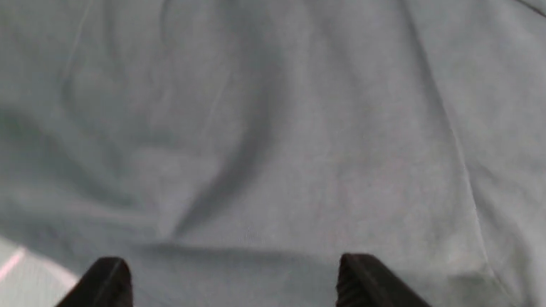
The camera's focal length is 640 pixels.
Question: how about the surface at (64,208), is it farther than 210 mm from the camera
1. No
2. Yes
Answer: 2.

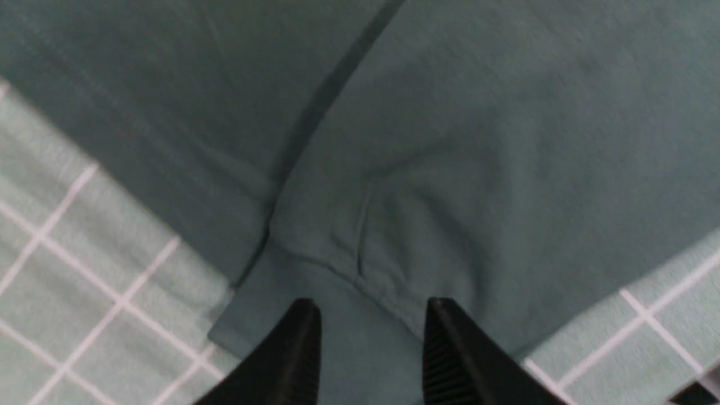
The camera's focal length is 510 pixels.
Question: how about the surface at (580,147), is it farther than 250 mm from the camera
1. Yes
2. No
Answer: 2.

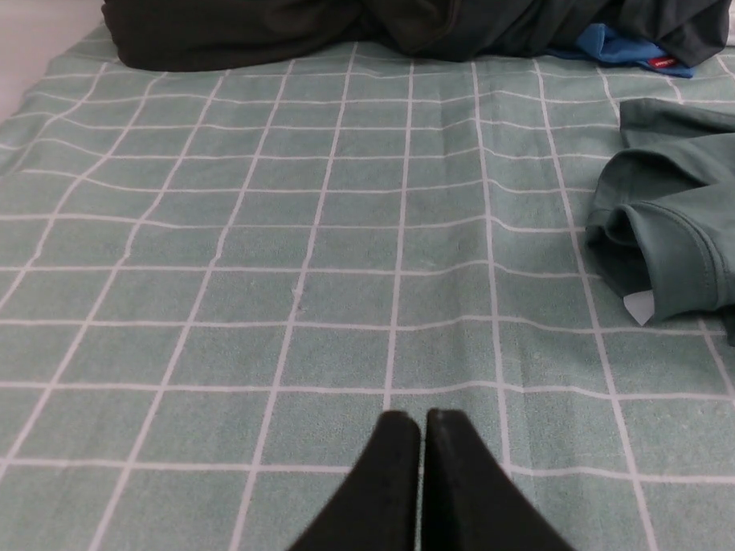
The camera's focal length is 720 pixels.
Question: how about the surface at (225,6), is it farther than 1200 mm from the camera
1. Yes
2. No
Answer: 2.

